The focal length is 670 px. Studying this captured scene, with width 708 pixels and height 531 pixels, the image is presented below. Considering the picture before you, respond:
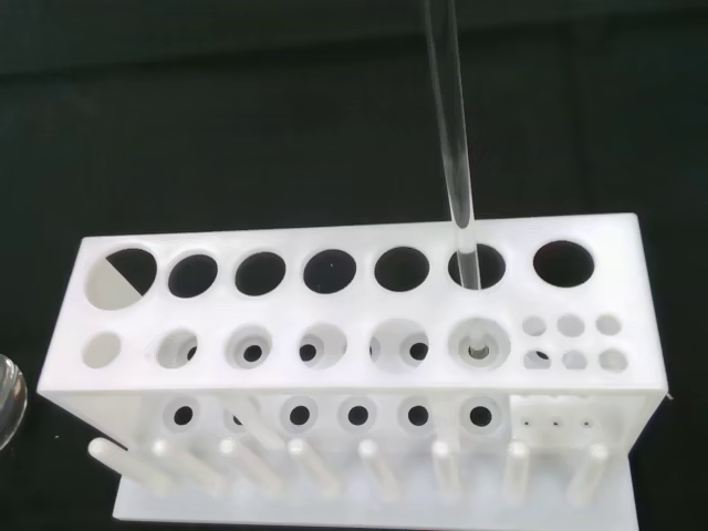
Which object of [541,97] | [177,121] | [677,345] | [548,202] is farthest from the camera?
[177,121]

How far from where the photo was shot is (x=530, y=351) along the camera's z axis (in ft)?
0.772

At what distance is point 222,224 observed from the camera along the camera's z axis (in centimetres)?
39.6

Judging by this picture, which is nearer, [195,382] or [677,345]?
[195,382]

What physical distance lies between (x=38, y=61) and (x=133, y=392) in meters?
0.353

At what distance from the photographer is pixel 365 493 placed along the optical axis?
298 mm

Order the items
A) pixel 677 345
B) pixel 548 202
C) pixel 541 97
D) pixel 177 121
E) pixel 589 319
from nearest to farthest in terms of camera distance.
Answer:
pixel 589 319
pixel 677 345
pixel 548 202
pixel 541 97
pixel 177 121

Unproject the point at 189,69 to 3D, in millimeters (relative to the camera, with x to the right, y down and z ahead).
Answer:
(-116, -136, 470)

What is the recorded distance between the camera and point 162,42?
1.607 feet

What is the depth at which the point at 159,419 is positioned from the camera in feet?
1.080

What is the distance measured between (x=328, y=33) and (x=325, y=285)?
20.3 cm

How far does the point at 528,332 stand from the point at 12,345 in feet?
0.940

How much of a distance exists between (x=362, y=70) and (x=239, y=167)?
10.4 centimetres

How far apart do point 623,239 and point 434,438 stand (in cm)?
12.2

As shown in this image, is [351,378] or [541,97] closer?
[351,378]

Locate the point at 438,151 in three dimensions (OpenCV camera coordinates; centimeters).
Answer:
(4.8, -6.8, 39.7)

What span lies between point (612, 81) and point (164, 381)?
1.013ft

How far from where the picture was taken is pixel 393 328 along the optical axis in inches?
9.94

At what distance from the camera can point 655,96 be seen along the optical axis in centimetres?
39.2

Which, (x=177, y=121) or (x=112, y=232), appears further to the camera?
(x=177, y=121)

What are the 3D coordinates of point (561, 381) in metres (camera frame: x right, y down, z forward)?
(0.068, 0.039, 0.227)

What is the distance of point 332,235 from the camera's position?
272mm

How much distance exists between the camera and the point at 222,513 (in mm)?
306
